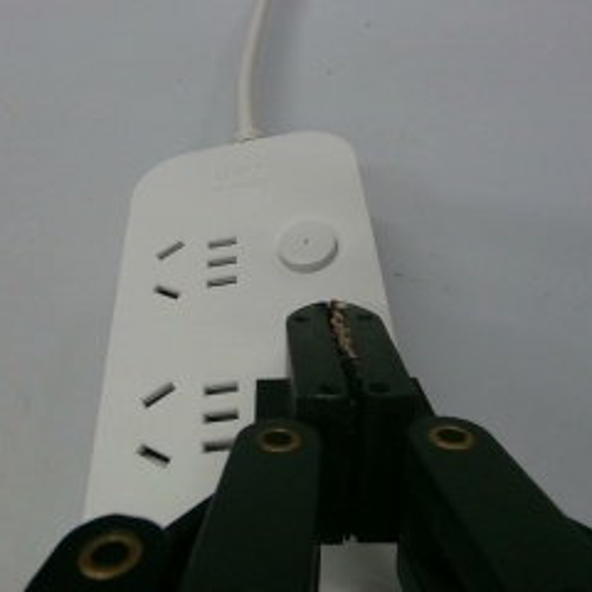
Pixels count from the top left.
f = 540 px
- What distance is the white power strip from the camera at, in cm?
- 14.0 cm
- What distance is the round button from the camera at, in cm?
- 13.2 cm
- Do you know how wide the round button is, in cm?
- 1.4 cm
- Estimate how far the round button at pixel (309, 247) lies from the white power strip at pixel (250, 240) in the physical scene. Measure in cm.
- 1.7 cm
